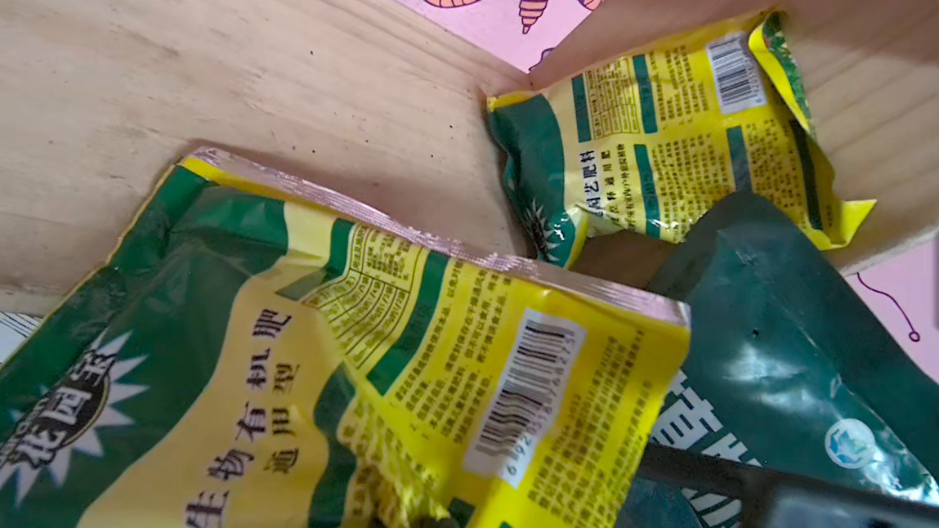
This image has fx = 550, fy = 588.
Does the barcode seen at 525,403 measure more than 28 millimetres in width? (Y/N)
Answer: N
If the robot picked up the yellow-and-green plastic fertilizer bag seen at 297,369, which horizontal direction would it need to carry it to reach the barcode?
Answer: right
